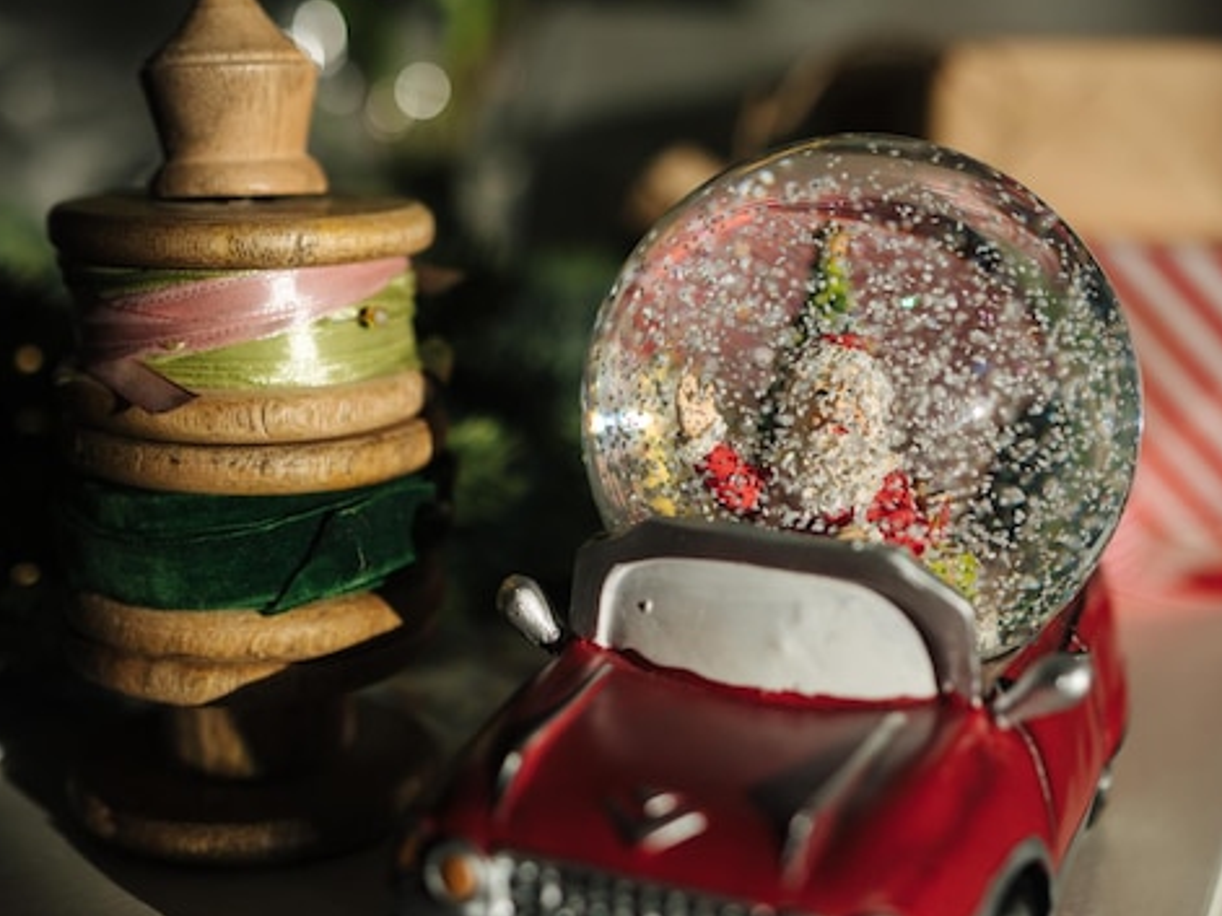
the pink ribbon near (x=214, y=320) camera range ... 0.483 m
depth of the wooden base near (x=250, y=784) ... 0.523 m
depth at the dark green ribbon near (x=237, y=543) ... 0.490 m
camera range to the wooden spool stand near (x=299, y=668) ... 0.495 m
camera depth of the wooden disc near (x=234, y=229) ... 0.476 m
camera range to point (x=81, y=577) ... 0.507 m
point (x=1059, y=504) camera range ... 0.475 m
